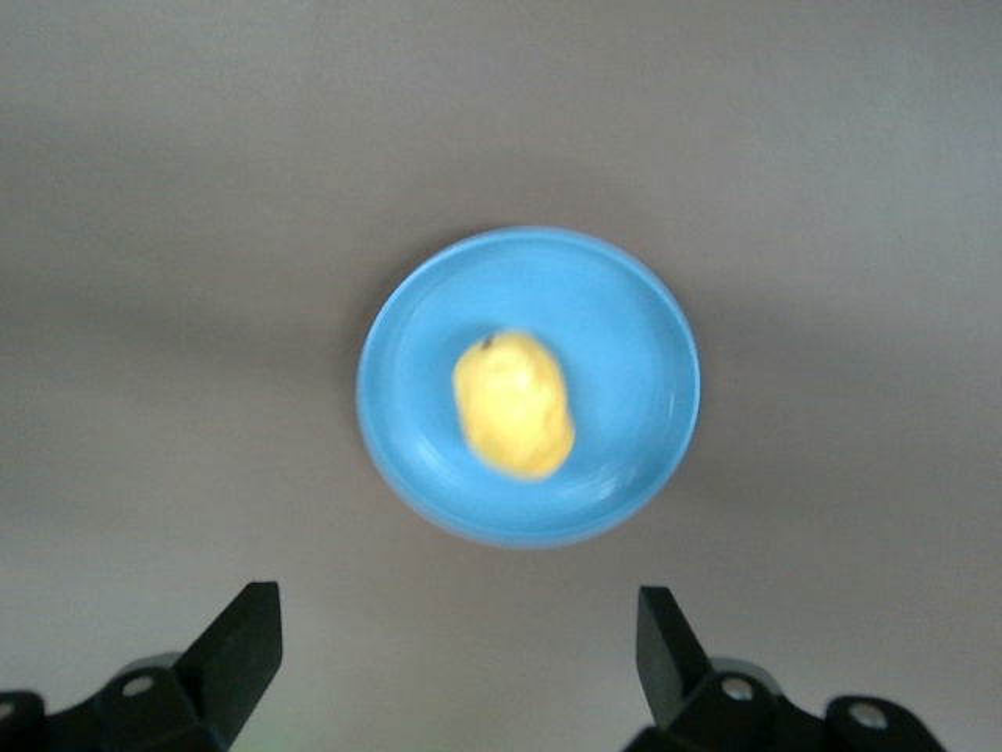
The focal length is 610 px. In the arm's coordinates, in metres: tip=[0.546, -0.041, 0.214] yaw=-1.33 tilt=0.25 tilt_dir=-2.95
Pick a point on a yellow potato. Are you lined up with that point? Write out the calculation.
Yellow potato: pixel (509, 387)
Spot straight below the gripper: (485, 372)
Offset right in the image ≈ 0.013 m
Offset up in the image ≈ -0.006 m
Image right, in the arm's axes = (cos(yaw), sin(yaw)) = (cos(-1.33), sin(-1.33)) = (0.238, -0.971)
Image up, in the arm's axes = (-sin(yaw), cos(yaw)) = (0.971, 0.238)
Move = offset right × image right + offset up × image up = 0.013 × (0.238, -0.971) + (-0.006) × (0.971, 0.238) = (-0.003, -0.014) m
New position = tip + move = (0.546, -0.041) + (-0.003, -0.014) = (0.543, -0.055) m
Distance to move = √((-0.003)² + (-0.014)²) = 0.014 m
Lined up (within 0.02 m)? 0.014 < 0.02, so yes
